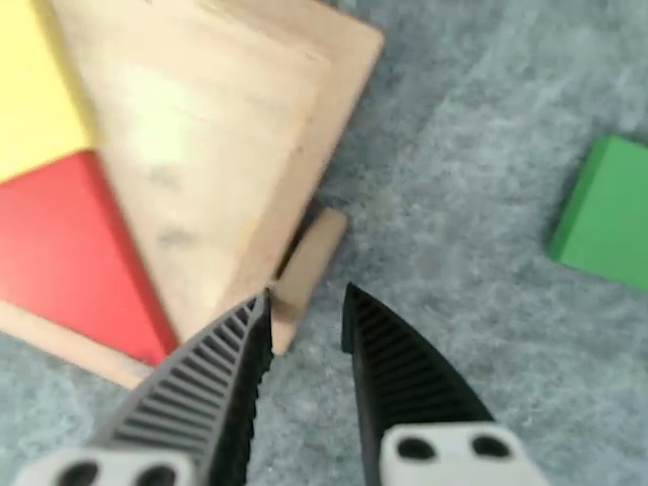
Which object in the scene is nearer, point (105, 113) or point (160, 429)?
point (160, 429)

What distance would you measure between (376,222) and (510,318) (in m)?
0.049

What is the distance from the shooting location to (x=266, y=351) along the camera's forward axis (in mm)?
116

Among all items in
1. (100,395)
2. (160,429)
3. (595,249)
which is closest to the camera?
(160,429)

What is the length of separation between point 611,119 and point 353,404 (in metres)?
0.110

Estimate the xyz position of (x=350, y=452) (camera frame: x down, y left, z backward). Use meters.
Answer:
(0.066, -0.009, -0.146)

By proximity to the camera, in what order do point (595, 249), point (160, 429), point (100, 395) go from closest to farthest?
point (160, 429) < point (595, 249) < point (100, 395)

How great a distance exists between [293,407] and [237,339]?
5.3cm

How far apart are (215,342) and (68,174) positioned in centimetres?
7.0

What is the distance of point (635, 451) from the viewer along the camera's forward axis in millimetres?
140

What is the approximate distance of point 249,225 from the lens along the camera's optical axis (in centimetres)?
13.4

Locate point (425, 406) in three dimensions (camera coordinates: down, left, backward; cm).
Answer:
(3.0, -1.9, -8.4)

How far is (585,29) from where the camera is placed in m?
0.123

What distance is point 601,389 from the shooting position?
137mm

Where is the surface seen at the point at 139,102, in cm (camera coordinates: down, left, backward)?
(-4.1, 5.3, -13.2)

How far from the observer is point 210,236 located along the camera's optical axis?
0.136 meters

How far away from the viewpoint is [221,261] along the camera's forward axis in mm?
136

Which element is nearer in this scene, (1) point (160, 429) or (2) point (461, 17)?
(1) point (160, 429)

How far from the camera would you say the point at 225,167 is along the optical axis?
0.436ft

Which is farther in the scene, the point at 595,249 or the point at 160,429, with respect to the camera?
the point at 595,249

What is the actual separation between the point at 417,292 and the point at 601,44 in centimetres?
8.4

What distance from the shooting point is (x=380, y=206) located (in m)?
0.133
